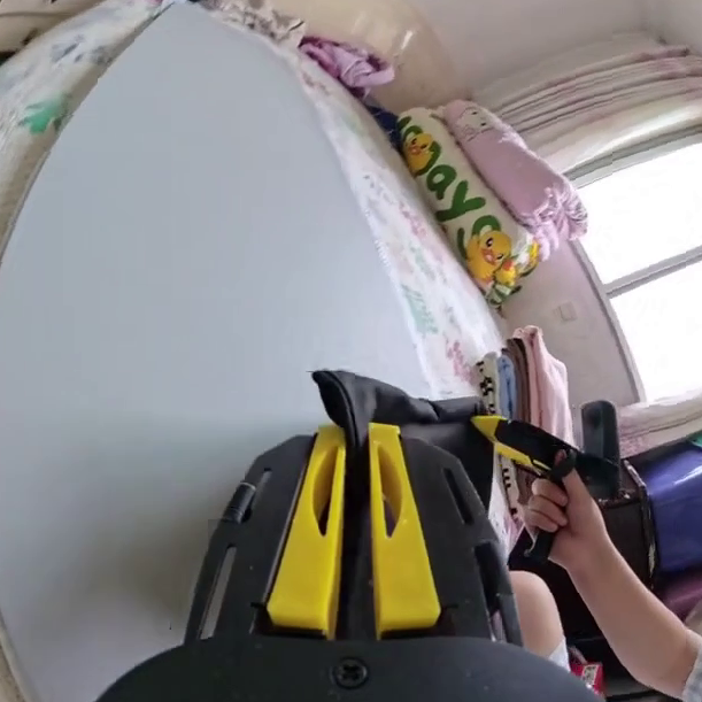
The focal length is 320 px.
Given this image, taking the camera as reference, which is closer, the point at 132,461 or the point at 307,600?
the point at 307,600

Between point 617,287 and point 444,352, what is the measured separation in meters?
1.679

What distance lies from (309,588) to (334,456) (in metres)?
0.051

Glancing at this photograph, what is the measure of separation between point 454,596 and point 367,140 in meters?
1.289

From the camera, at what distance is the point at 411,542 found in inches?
2.67

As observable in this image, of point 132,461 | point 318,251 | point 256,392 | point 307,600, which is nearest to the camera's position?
point 307,600

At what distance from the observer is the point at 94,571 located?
0.090 m

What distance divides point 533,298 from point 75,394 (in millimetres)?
1925

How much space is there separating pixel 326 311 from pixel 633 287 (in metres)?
2.029

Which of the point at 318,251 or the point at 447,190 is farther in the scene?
the point at 447,190

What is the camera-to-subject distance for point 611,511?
2.546 feet

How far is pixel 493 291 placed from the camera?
1.485 m

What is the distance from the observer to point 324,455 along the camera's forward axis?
101mm

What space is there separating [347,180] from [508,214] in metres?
0.871

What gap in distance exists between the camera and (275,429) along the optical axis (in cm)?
20.9

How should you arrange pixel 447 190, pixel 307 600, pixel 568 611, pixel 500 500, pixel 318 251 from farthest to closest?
pixel 447 190 > pixel 568 611 > pixel 500 500 > pixel 318 251 > pixel 307 600

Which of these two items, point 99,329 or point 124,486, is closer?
point 124,486

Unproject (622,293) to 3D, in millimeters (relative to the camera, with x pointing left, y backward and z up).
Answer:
(-1556, -1485, 417)

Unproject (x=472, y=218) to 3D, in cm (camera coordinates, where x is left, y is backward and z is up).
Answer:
(-48.4, -122.9, 55.5)

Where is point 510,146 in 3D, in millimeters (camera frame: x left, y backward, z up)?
(-644, -1134, 890)

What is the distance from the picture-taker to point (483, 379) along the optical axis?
72.3 cm

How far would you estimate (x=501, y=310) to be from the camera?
1.685 m

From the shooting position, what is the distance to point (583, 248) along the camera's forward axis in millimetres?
1574
